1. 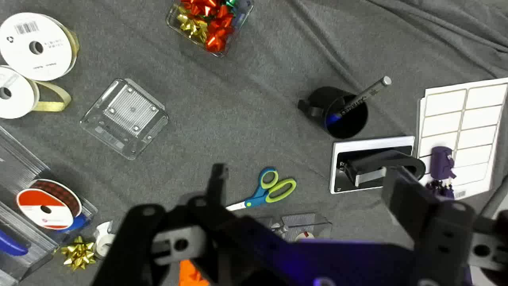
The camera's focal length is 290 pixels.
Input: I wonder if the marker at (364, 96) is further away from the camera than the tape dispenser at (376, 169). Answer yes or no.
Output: No.
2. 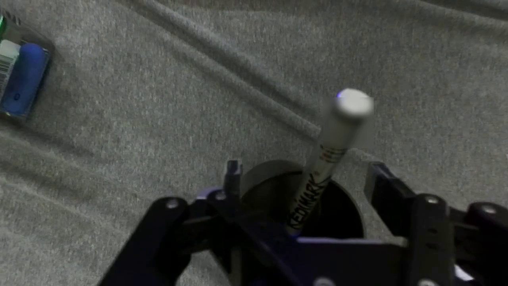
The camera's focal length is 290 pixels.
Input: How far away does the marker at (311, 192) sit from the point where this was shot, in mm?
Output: I'd say 186 mm.
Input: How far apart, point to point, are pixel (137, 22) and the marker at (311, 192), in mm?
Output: I'd say 230 mm.
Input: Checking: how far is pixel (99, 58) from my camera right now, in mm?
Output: Somewhere near 280 mm.
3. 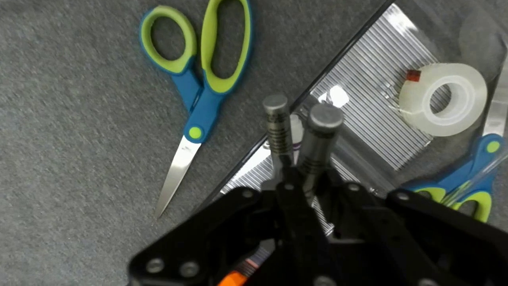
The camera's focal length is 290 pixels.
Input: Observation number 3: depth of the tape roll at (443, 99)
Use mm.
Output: It's 242 mm away.
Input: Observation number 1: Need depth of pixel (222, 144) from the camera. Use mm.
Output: 604 mm or so.
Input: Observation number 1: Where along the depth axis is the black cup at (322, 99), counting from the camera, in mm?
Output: Maybe 550 mm.
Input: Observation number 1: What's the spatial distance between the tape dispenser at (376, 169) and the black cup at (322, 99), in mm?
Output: Best guess: 204 mm.
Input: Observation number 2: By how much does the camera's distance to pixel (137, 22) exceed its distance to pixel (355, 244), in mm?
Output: 185 mm.
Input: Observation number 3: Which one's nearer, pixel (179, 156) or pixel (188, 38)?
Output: That's pixel (188, 38).
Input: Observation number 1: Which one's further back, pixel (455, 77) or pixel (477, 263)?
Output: It would be pixel (455, 77).
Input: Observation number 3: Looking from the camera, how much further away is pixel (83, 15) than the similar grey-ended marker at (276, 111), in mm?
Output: Roughly 69 mm.
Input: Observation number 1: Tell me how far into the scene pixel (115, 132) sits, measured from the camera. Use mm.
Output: Maybe 548 mm.
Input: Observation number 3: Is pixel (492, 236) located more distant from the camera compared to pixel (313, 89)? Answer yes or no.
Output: No.
